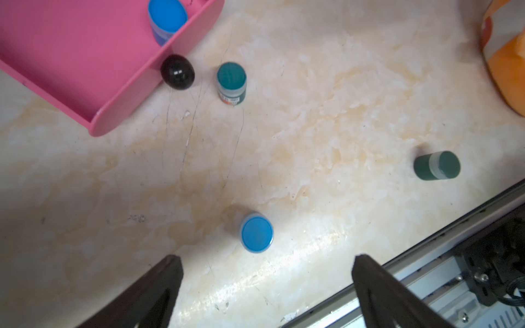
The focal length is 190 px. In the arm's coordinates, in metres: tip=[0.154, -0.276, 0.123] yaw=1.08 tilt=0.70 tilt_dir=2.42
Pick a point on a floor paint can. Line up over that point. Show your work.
Floor paint can: at (257, 233)
Where the gripper would land: (249, 238)
Error right in the picture ≈ 0.008 m
Error up in the picture ≈ 0.003 m
Picture right, in the arm's axes = (cos(yaw), sin(yaw)) = (cos(1.08), sin(1.08)) = (0.471, 0.882)
Picture up, in the arm's axes = (-sin(yaw), cos(yaw)) = (-0.882, 0.471)
Move = error right · picture right + error up · picture up = 0.008 · (0.471, 0.882) + 0.003 · (-0.882, 0.471) = (0.001, 0.008) m
Goal = tip + move = (0.154, -0.276) + (0.001, 0.008) = (0.155, -0.268) m
Length of the move = √(0.001² + 0.008²) = 0.008 m
Lined up before moving (within 0.02 m)? 0.008 < 0.02, so yes
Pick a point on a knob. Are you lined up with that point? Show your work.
Knob: at (177, 72)
Where the gripper would land: (249, 238)
Error right in the picture ≈ -0.071 m
Error up in the picture ≈ 0.143 m
Picture right, in the arm's axes = (cos(yaw), sin(yaw)) = (cos(1.08), sin(1.08)) = (0.471, 0.882)
Picture up, in the arm's axes = (-sin(yaw), cos(yaw)) = (-0.882, 0.471)
Move = error right · picture right + error up · picture up = -0.071 · (0.471, 0.882) + 0.143 · (-0.882, 0.471) = (-0.160, 0.005) m
Goal = tip + move = (0.154, -0.276) + (-0.160, 0.005) = (-0.006, -0.271) m
Length of the move = √((-0.160)² + 0.005²) = 0.160 m
Lined up (within 0.02 m)? 0.160 ≥ 0.02, so no
